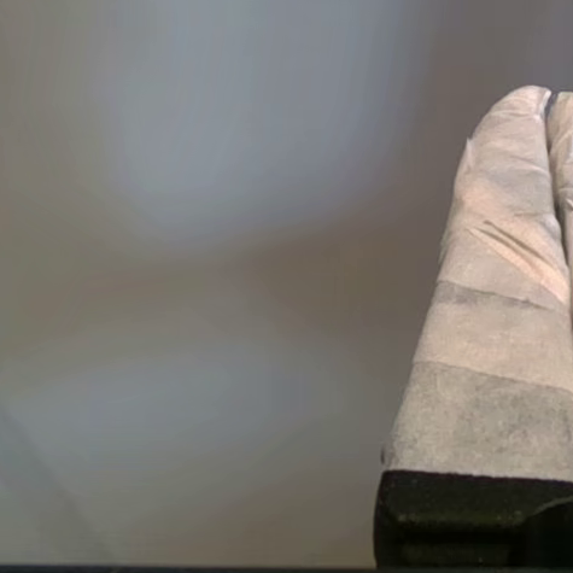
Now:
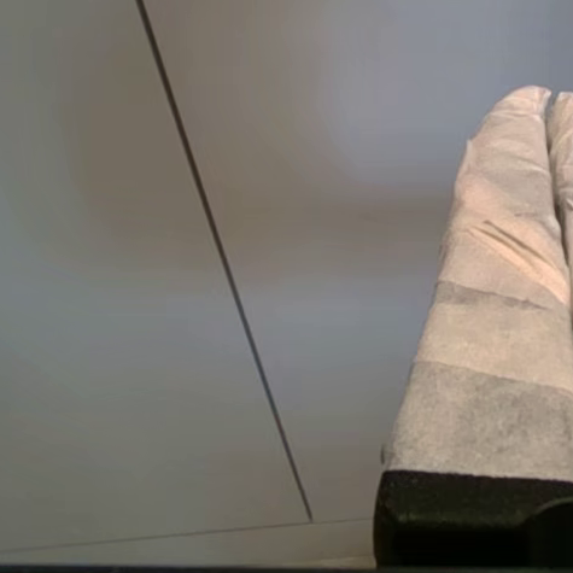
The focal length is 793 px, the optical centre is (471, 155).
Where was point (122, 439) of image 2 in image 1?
out of view
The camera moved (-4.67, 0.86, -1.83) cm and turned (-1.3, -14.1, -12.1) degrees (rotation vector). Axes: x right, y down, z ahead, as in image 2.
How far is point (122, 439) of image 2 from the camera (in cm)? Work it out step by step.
Same point in image 1: out of view, so can't triangulate
Depth by eye ~ 79.1 cm
